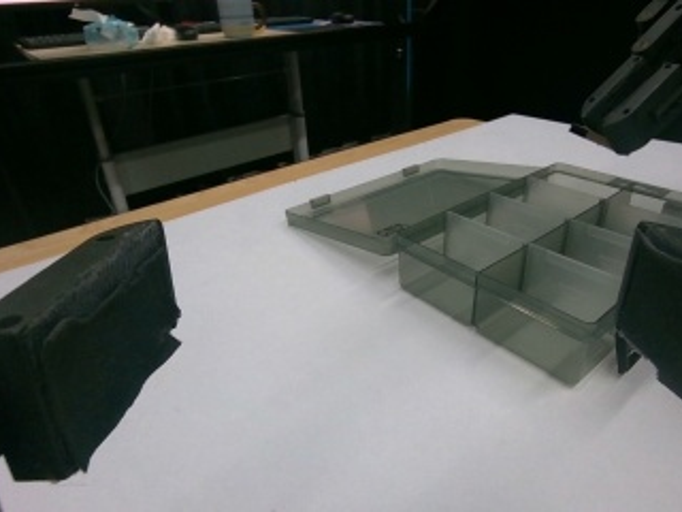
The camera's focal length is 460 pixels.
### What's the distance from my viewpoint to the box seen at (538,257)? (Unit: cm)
It's 26.7 centimeters away.

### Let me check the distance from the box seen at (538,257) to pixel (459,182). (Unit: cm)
Straight line: 22.8 centimeters.

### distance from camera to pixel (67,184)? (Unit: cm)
Estimated at 175.8 centimeters.

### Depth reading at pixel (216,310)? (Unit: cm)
That's 30.8 centimeters.

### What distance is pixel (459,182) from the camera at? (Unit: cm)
48.1 centimeters.

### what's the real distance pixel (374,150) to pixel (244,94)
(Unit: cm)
Close to 162.5 centimeters.

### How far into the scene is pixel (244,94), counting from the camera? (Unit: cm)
Somewhere near 209.2 centimeters.

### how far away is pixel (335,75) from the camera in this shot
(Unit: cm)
221.3 centimeters or so.

